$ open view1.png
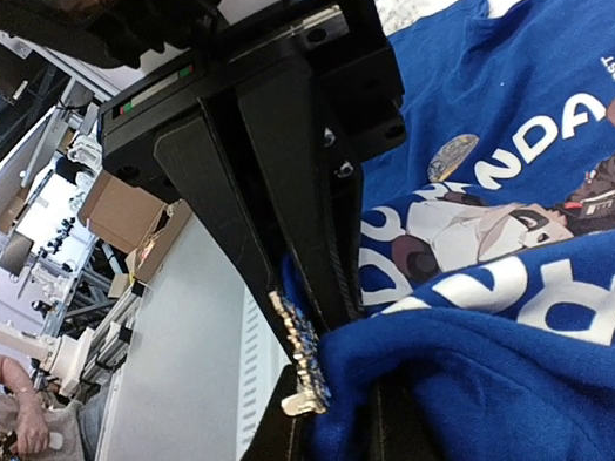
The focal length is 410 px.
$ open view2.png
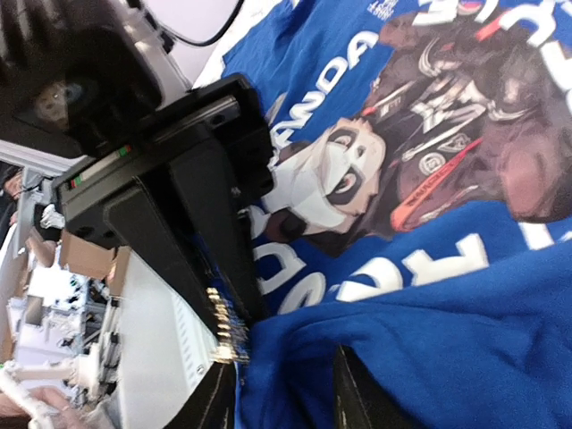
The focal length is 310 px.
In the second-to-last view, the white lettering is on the right.
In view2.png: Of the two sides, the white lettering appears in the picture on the right.
